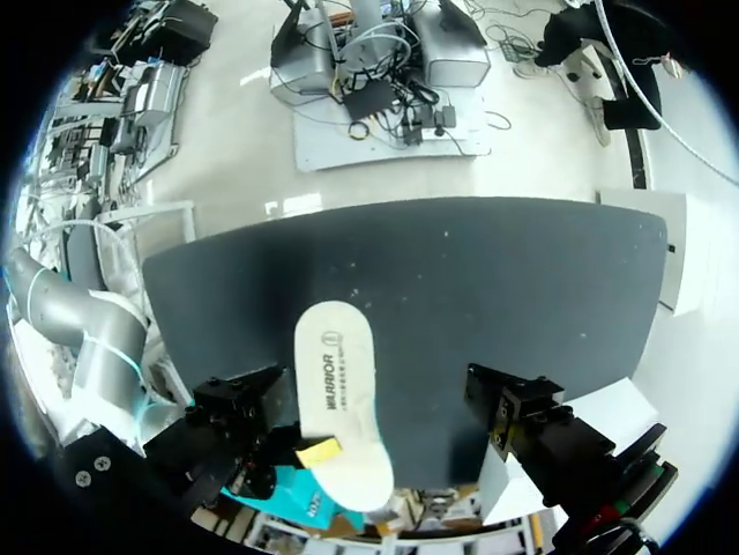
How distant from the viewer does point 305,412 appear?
190 millimetres

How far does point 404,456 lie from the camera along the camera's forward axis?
0.432 metres

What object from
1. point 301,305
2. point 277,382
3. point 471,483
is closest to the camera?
point 277,382

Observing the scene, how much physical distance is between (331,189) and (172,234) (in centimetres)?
118.0

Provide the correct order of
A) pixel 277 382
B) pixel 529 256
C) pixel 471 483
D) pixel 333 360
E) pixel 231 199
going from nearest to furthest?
pixel 277 382 < pixel 333 360 < pixel 529 256 < pixel 471 483 < pixel 231 199

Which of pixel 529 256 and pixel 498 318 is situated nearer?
pixel 529 256

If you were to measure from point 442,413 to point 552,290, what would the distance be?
0.895 feet

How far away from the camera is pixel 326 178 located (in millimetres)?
985

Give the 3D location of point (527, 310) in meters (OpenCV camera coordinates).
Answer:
(0.215, 0.037, 0.301)

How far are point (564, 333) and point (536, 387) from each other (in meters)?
0.344

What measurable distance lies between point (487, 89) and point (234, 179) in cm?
131.2

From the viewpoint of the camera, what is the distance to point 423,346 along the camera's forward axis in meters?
0.339

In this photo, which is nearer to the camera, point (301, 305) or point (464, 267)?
point (464, 267)

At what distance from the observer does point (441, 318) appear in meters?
0.322

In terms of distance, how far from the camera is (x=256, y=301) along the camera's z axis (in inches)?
14.07

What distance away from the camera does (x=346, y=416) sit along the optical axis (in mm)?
188

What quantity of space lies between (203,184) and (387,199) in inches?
42.09

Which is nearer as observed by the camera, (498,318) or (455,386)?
(498,318)

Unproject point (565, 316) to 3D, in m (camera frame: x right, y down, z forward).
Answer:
(0.292, 0.049, 0.294)

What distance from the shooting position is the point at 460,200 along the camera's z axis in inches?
10.84

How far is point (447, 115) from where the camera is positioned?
2.358 ft

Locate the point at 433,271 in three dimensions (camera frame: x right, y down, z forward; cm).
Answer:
(7.2, -1.7, 30.4)

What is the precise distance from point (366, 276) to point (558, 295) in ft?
0.927
